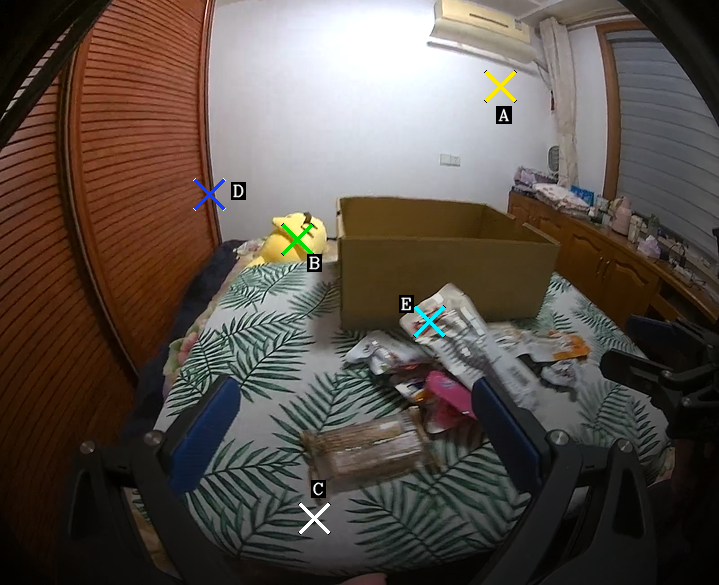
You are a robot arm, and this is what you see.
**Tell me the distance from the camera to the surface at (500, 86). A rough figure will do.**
154 centimetres

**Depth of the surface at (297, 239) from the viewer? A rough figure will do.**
98 centimetres

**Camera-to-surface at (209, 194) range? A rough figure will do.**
101 centimetres

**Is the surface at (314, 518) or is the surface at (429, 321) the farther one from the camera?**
the surface at (429, 321)

